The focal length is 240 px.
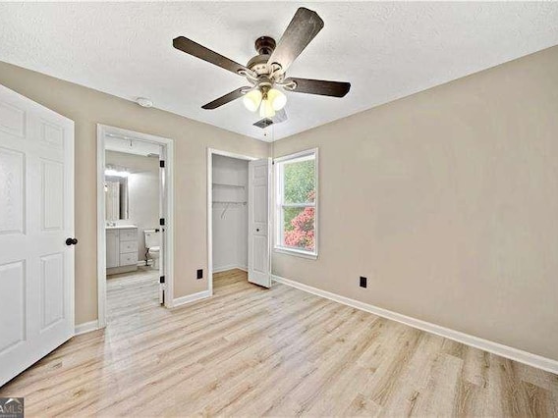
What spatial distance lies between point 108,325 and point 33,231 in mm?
1240

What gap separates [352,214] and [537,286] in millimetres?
1707

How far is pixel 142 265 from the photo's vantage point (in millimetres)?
5117

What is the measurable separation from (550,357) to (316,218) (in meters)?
2.46

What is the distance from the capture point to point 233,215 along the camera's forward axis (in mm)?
5012

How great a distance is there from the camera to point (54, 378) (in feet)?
5.64

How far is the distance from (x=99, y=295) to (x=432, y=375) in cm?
309

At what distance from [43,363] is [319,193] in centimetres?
327

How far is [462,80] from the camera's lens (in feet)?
7.37

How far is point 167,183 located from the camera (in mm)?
2991

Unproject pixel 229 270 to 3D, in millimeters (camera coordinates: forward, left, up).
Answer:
(4859, 1006, -1244)

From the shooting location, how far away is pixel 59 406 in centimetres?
146

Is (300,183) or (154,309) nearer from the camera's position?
(154,309)

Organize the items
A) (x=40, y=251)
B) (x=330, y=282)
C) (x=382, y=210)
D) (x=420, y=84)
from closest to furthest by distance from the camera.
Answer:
(x=40, y=251), (x=420, y=84), (x=382, y=210), (x=330, y=282)

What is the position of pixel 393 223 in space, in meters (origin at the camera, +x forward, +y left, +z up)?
(2.72, -1.29, -0.16)

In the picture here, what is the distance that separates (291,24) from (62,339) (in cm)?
302

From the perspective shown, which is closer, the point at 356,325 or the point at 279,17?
the point at 279,17

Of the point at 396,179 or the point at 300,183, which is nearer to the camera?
the point at 396,179

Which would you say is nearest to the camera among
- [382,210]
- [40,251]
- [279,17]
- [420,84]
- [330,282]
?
[279,17]

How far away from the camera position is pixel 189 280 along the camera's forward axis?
10.3ft

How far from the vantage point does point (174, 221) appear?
9.93 ft

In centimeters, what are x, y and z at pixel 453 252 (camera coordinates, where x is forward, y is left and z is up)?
(230, -166, -42)

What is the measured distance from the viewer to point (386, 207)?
9.09ft
